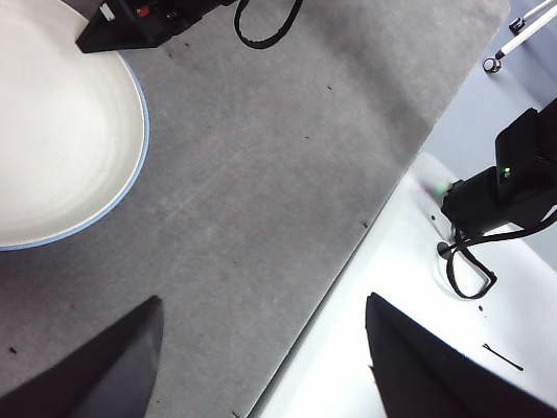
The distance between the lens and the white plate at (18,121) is 31.8 centimetres.
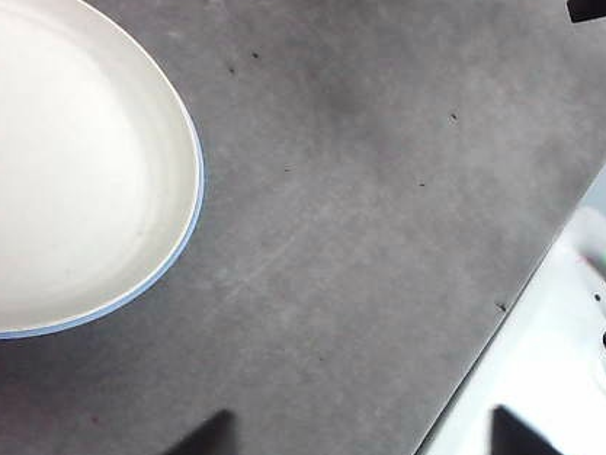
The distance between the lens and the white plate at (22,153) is 32.5 centimetres.
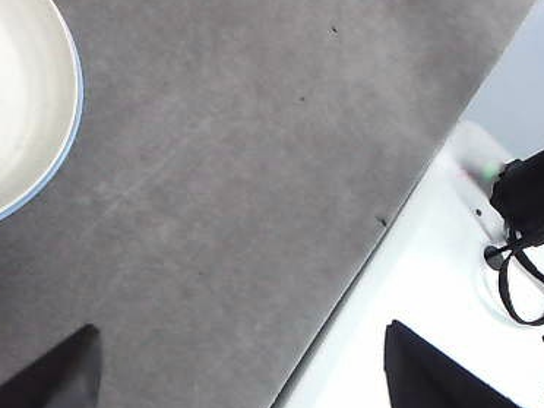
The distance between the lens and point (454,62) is 58.9 centimetres.
